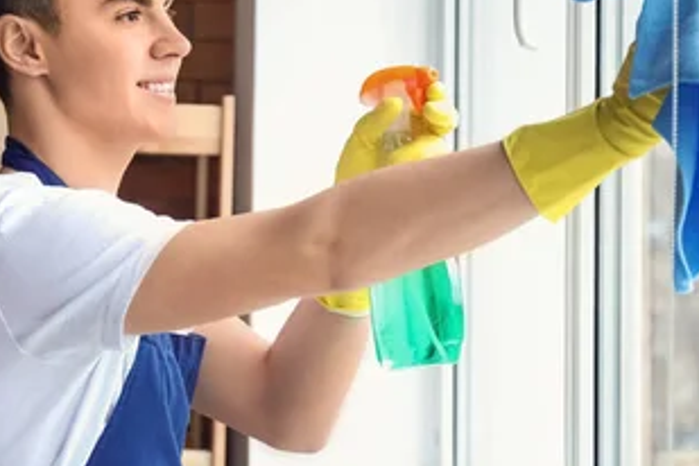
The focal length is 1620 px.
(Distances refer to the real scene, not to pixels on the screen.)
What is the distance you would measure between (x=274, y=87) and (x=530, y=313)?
0.57 m

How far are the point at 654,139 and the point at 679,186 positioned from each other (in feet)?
0.34

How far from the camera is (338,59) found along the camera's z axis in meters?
2.52

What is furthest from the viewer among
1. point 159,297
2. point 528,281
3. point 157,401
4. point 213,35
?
point 213,35

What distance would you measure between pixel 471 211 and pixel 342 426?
58.4 inches

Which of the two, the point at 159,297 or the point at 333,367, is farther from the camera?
the point at 333,367

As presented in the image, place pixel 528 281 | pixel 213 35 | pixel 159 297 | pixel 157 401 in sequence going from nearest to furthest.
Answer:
1. pixel 159 297
2. pixel 157 401
3. pixel 528 281
4. pixel 213 35

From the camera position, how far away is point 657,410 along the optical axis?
1.76 meters

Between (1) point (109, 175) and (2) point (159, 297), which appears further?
(1) point (109, 175)

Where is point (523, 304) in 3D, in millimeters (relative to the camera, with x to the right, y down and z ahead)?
(238, 97, 2242)

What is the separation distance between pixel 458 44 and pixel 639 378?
816 mm

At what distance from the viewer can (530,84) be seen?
2171 millimetres

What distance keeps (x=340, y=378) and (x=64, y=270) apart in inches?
17.5

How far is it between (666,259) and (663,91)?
0.68 m

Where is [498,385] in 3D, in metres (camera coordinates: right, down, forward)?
(0.21, 0.22, 2.35)

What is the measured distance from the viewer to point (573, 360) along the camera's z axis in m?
1.84

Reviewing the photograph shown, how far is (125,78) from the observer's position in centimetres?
145

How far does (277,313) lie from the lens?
2.49 m

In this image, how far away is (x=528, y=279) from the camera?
222 centimetres

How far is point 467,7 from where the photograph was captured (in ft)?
8.02

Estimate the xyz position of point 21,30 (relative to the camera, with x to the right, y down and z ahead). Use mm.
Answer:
(-300, -185, 1464)

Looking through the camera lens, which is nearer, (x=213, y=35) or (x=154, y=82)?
(x=154, y=82)

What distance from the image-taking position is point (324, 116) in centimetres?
252
